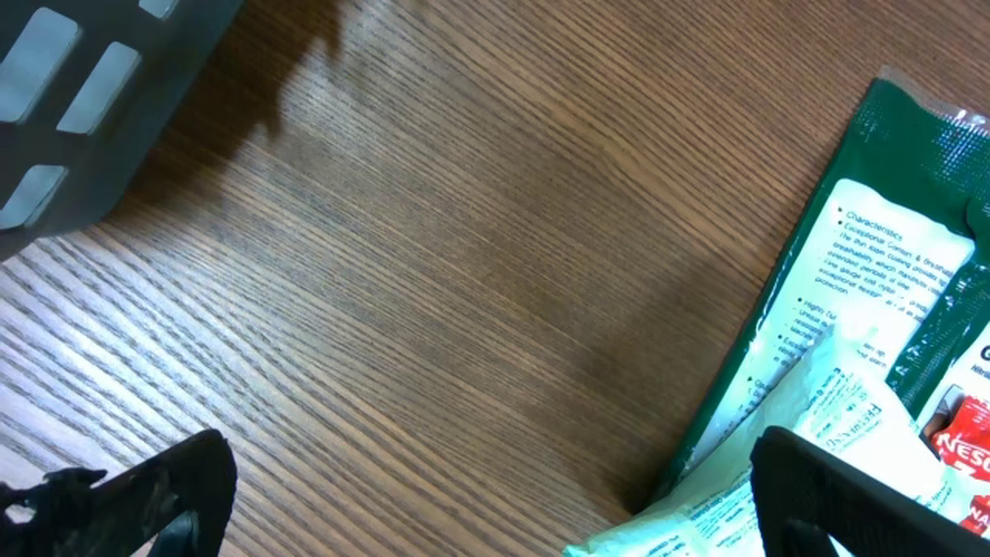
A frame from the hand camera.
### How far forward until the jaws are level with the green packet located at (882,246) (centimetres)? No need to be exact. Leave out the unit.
9

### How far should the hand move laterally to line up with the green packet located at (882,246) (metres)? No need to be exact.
right 0.14

